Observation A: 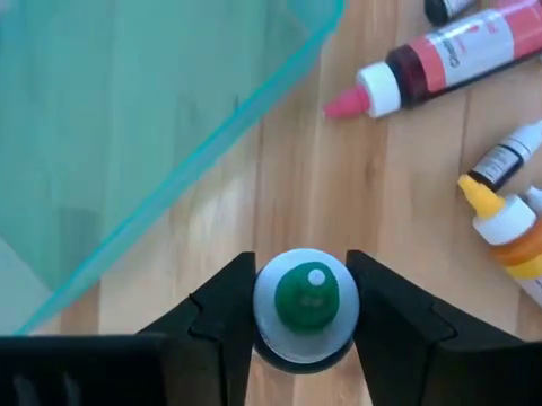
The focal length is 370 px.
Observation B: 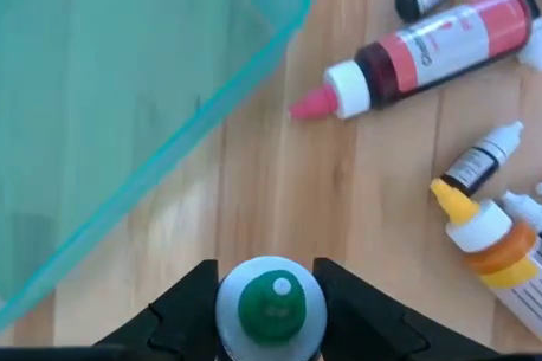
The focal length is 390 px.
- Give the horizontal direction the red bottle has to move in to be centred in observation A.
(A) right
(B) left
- (B)
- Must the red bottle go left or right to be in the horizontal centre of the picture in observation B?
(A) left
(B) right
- (A)
